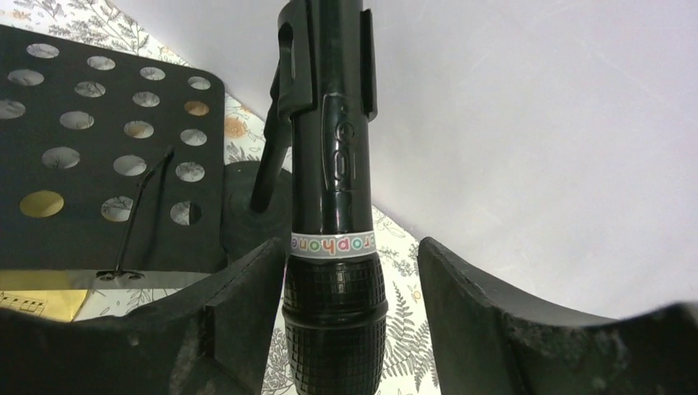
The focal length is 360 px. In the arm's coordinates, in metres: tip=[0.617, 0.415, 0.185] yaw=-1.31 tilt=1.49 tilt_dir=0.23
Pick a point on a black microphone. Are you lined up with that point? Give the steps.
Black microphone: at (335, 304)
Going straight down, the gripper lands at: (350, 245)
Gap right in the picture ≈ -0.009 m
Gap up in the picture ≈ -0.029 m
Picture right, in the arm's axes = (cos(yaw), sin(yaw)) = (cos(-1.31), sin(-1.31)) = (0.258, -0.966)
Picture up, in the arm's axes = (-sin(yaw), cos(yaw)) = (0.966, 0.258)
Move = gap right · picture right + gap up · picture up = -0.009 · (0.258, -0.966) + (-0.029) · (0.966, 0.258) = (-0.030, 0.001) m
Target = tip + move = (0.617, 0.415) + (-0.030, 0.001) = (0.587, 0.416) m
Distance to move = √((-0.030)² + 0.001²) = 0.030 m
Lined up (within 0.02 m)? 0.030 ≥ 0.02, so no
